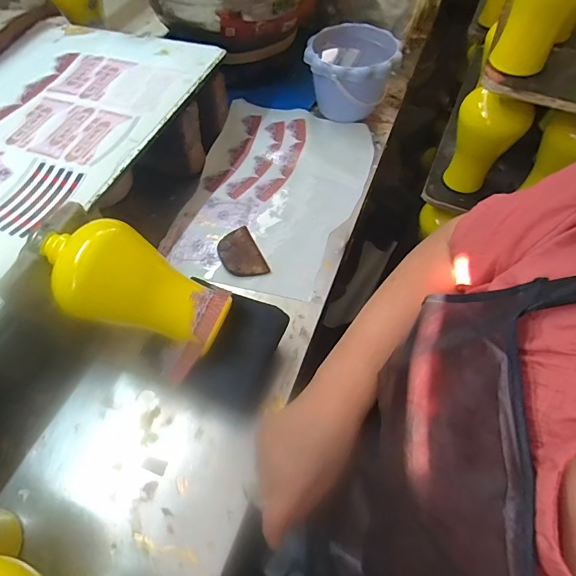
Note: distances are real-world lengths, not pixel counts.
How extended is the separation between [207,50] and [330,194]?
31.9 cm

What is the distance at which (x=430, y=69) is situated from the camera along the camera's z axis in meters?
1.506

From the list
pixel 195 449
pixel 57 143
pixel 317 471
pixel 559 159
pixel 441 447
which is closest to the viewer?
pixel 441 447

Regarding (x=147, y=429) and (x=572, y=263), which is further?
(x=147, y=429)

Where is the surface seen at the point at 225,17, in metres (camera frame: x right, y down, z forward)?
(-0.107, -0.458, 0.682)

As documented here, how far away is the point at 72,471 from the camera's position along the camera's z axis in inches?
17.22

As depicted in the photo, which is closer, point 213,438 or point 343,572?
point 343,572

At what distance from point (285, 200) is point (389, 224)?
720mm

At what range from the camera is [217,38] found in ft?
2.371

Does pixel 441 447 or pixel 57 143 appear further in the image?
pixel 57 143

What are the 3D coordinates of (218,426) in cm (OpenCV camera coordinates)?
(-8.1, 15.8, 46.2)

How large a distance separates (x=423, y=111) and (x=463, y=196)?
51.1 cm

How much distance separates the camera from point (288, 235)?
24.34 inches

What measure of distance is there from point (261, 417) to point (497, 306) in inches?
11.23

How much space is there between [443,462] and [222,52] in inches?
26.79

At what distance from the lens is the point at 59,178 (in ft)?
1.646

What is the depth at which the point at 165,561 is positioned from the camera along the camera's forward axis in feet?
1.278

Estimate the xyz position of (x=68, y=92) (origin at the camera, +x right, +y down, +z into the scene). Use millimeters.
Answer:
(-344, -305, 616)

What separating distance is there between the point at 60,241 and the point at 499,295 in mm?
400

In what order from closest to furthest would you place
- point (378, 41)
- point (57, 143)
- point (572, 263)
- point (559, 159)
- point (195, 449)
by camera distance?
point (572, 263)
point (195, 449)
point (57, 143)
point (559, 159)
point (378, 41)

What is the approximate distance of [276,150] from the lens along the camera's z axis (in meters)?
0.737

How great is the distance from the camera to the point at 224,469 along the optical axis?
43.9 centimetres

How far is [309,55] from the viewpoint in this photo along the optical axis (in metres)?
0.719
